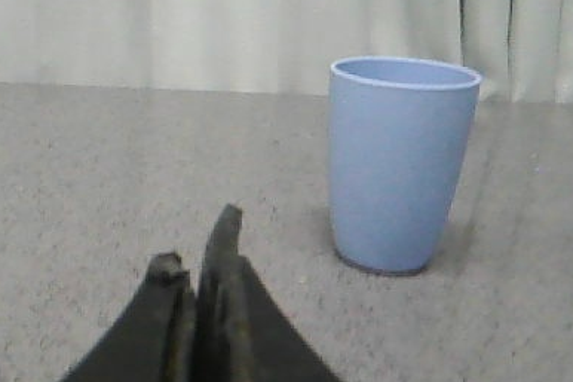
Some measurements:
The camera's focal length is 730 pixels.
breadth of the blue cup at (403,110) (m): 0.066
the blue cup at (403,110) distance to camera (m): 0.358
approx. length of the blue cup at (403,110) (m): 0.123
